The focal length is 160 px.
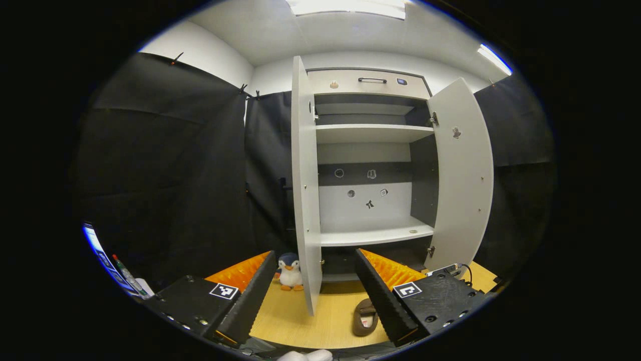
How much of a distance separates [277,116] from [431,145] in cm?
114.9

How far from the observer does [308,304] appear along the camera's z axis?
0.258 meters

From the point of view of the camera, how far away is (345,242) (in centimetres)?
49.6

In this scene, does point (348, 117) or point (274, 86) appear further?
point (274, 86)

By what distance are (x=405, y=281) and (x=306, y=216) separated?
213mm

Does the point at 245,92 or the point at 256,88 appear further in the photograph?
the point at 256,88

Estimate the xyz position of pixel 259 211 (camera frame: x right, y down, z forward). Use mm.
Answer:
(-479, 256, 1201)

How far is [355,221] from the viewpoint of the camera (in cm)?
74.1

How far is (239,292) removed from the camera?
67mm

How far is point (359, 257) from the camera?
0.444ft

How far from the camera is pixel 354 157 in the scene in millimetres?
750

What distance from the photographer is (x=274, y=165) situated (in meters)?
1.198

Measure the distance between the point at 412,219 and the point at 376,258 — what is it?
0.677 m

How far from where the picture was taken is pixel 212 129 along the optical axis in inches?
32.20

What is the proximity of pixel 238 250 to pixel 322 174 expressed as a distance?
0.889 metres

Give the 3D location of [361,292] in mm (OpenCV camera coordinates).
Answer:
(176, 509, 500)

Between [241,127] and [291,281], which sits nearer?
[291,281]
